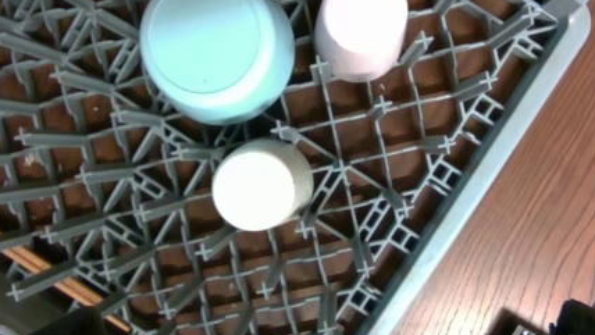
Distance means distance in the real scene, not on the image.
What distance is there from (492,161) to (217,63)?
24.4 centimetres

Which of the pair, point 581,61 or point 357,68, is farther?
point 581,61

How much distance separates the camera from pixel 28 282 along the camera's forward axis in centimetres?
40.8

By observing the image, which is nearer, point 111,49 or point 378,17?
point 378,17

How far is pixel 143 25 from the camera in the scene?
33.4 centimetres

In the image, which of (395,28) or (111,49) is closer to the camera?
(395,28)

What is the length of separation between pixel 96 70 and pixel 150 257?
179 mm

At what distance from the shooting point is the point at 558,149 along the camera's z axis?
398 millimetres

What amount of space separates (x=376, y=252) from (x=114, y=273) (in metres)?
0.236

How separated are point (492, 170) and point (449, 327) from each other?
0.154 metres

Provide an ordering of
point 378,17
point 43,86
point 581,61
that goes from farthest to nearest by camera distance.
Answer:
point 43,86 > point 581,61 > point 378,17

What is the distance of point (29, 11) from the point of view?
0.427m

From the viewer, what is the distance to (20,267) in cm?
43.3

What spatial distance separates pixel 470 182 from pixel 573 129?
111 millimetres

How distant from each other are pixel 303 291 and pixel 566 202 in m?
0.256

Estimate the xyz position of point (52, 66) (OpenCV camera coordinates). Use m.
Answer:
(-0.226, -0.094, 0.431)

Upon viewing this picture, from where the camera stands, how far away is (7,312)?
1.311ft

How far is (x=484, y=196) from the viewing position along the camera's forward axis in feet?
1.329

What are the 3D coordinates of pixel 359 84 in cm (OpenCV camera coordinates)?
(5.6, -7.4, 40.3)

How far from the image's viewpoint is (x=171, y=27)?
32.8cm

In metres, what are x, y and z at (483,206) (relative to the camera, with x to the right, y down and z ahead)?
(0.171, 0.036, 0.406)

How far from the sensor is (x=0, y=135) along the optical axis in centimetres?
43.8

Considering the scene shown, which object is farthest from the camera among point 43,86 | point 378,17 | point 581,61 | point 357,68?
point 43,86
